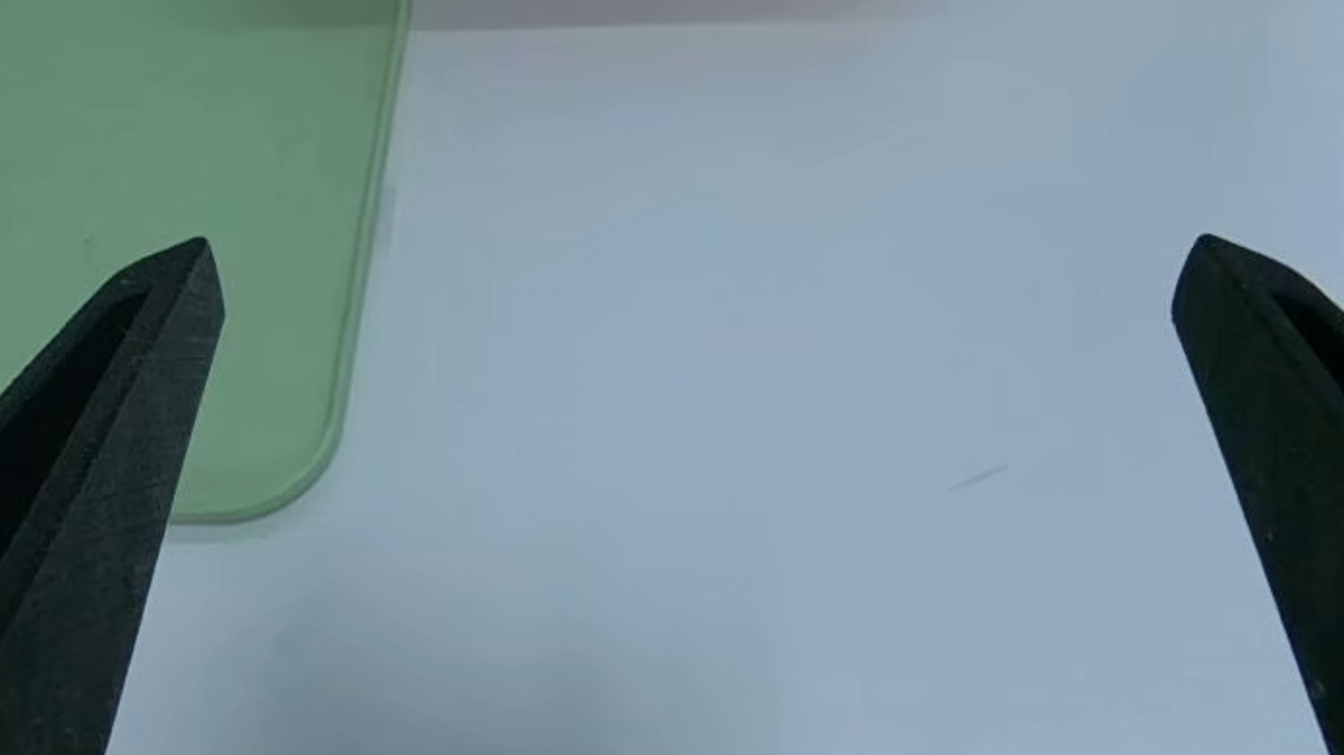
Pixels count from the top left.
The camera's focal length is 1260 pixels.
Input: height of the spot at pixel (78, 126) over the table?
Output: 0 millimetres
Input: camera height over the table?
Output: 347 millimetres
